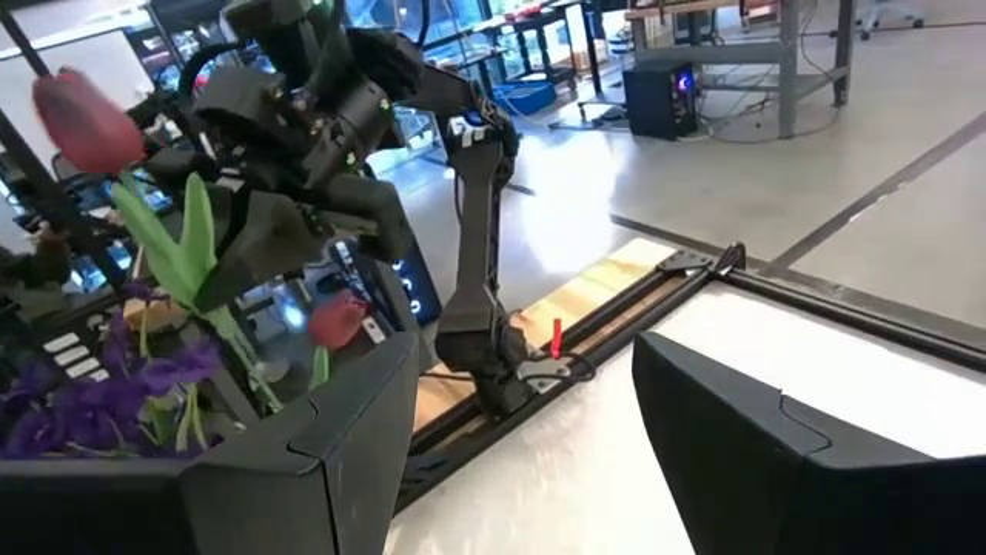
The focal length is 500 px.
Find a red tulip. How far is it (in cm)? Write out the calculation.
Location: (97, 137)
Edge pixels: (60, 148), (109, 99)
Span in the image = sqrt((109 - 60)**2 + (148 - 99)**2) = 69 px
Physical span ~ 3.1 cm
Distance from the camera = focal length * physical span / span in the image = 500 * 3.1 / 69 = 22.5 cm
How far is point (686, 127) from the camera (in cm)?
353.8
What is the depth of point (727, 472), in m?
0.074
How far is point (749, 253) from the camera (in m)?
2.201
